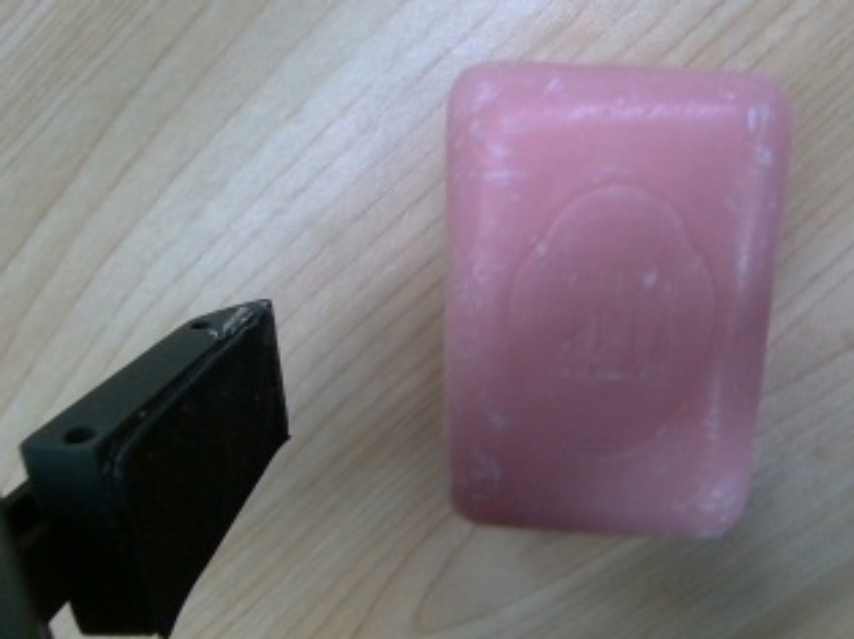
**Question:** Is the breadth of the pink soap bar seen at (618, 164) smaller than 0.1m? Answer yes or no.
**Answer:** Yes

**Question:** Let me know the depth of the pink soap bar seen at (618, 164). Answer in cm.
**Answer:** About 8.4cm.

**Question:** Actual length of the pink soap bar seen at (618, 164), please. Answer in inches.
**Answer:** Somewhere around 2.8in.

